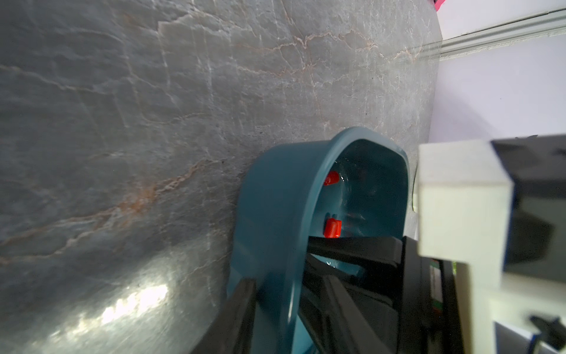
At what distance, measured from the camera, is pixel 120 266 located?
9.1cm

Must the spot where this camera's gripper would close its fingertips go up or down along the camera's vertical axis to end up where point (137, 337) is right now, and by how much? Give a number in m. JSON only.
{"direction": "down", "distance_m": 0.026}

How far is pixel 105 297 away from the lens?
3.48 inches

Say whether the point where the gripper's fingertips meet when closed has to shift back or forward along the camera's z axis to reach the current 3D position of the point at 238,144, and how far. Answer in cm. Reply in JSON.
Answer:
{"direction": "forward", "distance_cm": 3.1}

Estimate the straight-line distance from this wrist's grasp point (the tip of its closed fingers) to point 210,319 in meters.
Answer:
0.07

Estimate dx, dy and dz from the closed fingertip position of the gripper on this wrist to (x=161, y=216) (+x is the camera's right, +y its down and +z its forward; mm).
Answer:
(-63, -31, 5)

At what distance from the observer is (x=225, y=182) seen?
0.12m

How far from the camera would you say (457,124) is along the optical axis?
573mm

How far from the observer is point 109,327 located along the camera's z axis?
3.58 inches

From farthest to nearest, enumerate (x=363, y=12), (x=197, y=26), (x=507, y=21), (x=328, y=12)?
(x=507, y=21) → (x=363, y=12) → (x=328, y=12) → (x=197, y=26)

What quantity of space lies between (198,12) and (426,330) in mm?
177

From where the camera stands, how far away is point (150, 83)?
0.298ft

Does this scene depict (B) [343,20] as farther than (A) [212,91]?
Yes

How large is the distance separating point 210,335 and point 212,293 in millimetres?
72

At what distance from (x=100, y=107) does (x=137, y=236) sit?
5.5 cm

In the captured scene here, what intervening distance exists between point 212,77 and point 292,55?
0.229 ft

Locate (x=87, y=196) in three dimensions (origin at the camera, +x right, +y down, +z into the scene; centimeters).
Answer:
(-8.0, 0.8, 8.1)

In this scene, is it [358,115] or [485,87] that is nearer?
[358,115]

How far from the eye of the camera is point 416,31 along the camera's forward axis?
14.18 inches

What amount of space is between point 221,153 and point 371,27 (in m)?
0.24

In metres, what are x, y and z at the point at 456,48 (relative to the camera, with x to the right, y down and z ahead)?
(0.468, -0.323, 0.542)

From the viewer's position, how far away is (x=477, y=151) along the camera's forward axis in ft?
0.22

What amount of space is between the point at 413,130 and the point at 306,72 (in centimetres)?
37.7

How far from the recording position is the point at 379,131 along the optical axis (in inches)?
11.40

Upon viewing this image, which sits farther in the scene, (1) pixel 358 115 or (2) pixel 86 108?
(1) pixel 358 115

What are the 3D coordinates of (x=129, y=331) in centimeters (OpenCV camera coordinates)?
(-7.6, 7.1, 9.7)

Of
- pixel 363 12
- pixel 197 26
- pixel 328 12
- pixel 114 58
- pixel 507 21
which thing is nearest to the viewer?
pixel 114 58
